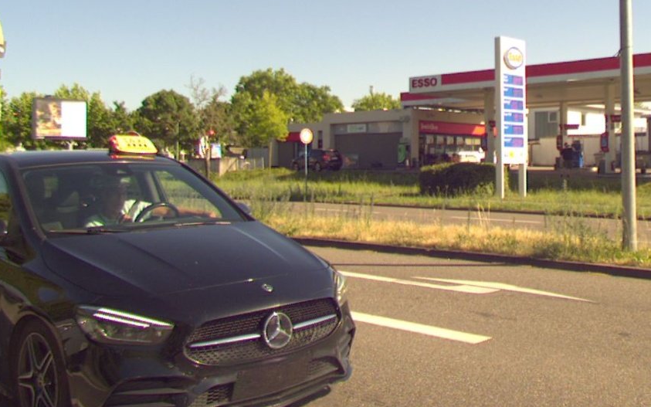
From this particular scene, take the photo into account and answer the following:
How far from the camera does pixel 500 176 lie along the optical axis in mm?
30418

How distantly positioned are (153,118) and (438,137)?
99.5 feet

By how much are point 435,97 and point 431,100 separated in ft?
20.6

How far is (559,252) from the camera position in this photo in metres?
9.79

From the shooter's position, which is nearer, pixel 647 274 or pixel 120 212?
pixel 120 212

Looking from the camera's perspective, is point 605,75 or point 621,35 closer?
point 621,35

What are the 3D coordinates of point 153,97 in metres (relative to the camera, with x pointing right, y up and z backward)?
(-16.18, 9.83, -75.13)

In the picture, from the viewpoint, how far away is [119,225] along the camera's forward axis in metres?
5.80

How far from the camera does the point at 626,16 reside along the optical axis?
9309 millimetres

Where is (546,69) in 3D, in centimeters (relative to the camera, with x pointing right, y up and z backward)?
(1133, 666, -3812)

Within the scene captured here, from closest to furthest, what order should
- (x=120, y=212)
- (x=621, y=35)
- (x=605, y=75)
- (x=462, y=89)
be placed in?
1. (x=120, y=212)
2. (x=621, y=35)
3. (x=605, y=75)
4. (x=462, y=89)

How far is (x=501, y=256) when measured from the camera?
396 inches

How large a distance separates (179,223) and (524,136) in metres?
28.1

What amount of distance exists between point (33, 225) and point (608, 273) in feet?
21.7

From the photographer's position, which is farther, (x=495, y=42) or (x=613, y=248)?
(x=495, y=42)

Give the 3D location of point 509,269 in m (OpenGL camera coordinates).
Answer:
(2.33, -0.81, -9.59)

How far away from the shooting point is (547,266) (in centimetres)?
956

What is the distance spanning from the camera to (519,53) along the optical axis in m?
30.9

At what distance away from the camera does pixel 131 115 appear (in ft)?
238

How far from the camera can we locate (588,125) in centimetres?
7077

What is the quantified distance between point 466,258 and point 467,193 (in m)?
21.4

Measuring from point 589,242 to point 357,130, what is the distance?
4894 centimetres

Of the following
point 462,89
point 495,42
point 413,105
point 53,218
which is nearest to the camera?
point 53,218
